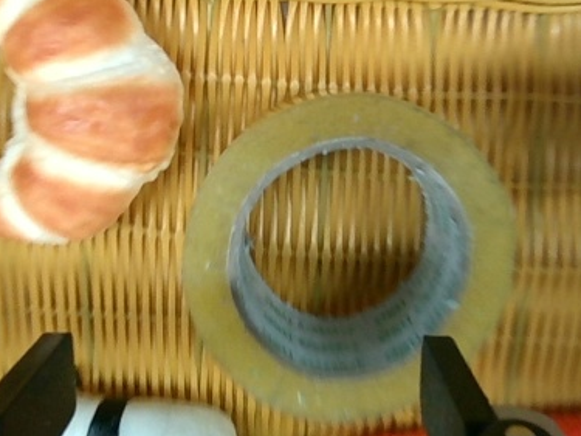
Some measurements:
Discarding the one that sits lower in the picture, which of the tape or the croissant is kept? the croissant
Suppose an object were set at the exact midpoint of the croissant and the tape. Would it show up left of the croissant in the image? no
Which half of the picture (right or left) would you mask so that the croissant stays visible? right
